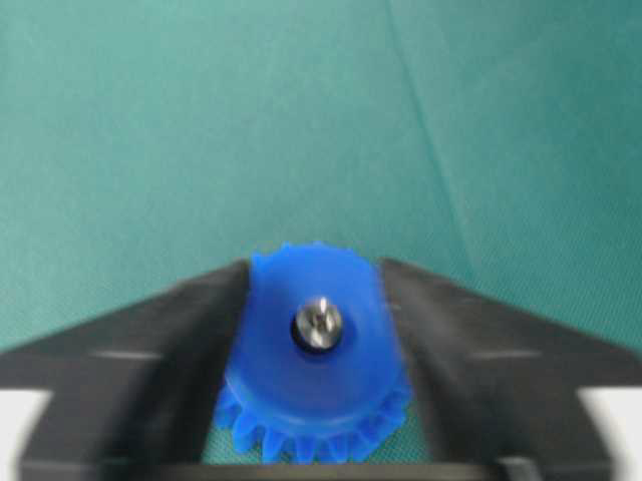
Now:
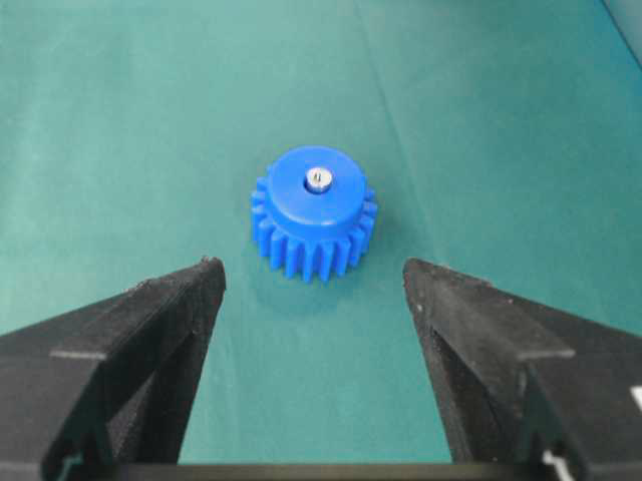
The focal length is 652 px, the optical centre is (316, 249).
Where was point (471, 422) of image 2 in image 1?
on the gripper
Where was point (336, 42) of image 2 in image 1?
[340, 18]
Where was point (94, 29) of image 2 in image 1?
out of view
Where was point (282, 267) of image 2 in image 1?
[257, 447]
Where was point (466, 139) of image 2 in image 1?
[551, 186]
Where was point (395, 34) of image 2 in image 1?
[432, 2]
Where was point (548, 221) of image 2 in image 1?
out of view
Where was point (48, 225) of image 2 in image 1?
out of view
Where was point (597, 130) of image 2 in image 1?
out of view
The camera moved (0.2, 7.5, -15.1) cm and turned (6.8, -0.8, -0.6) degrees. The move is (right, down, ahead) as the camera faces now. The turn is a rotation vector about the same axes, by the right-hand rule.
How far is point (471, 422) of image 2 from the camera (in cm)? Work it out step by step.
Match in image 1: it moves with the camera, so can't triangulate
Depth ≈ 12.2 cm
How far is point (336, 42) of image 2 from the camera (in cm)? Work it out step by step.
Match in image 1: (340, 18)
Lens distortion: small
With the camera's turn undone = (340, 18) rotated by (-6.8, 0.8, 0.6) degrees = (350, 102)
Disparity in y = 102 - 42 = 60 px
Pixels from centre = 102 - 249 = -147 px
Depth = (focal length * move down - pixels from centre * move ahead) / disparity = (652 * 7.5 - (-147) * (-15.1)) / 60 = (4890 - 2219.7) / 60 = 2670.3 / 60 = 44.5 cm
